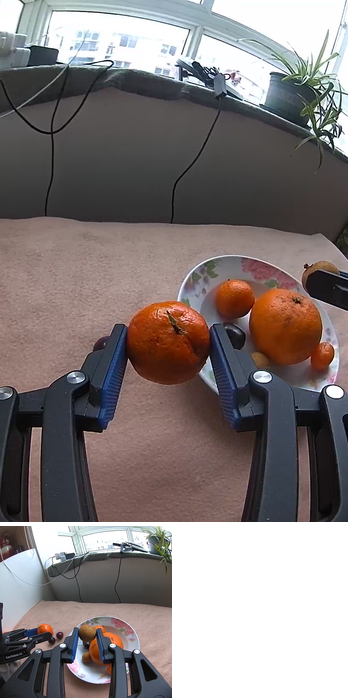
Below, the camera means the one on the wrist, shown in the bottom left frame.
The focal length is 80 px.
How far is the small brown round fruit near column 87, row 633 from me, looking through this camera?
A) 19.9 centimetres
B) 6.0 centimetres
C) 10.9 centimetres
C
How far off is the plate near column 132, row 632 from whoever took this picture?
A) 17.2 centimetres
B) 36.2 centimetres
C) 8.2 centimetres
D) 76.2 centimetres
A
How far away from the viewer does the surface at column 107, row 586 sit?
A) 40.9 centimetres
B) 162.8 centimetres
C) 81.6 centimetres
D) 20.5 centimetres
A
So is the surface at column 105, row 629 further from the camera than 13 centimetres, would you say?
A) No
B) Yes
B
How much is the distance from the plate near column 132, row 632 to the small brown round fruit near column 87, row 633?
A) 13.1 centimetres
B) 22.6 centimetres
A
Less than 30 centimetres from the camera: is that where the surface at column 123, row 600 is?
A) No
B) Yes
A
